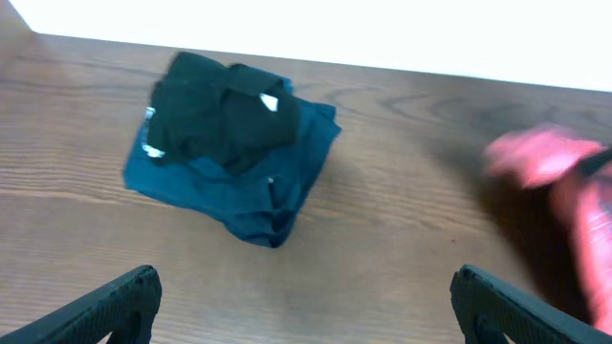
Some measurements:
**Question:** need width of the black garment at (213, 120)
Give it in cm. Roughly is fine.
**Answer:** Roughly 20 cm.

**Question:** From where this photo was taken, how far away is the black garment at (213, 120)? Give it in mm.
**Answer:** The black garment at (213, 120) sits about 408 mm away.

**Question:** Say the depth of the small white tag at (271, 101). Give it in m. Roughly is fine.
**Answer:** Roughly 0.46 m.

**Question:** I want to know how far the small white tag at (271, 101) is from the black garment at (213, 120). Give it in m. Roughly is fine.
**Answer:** It's about 0.09 m.

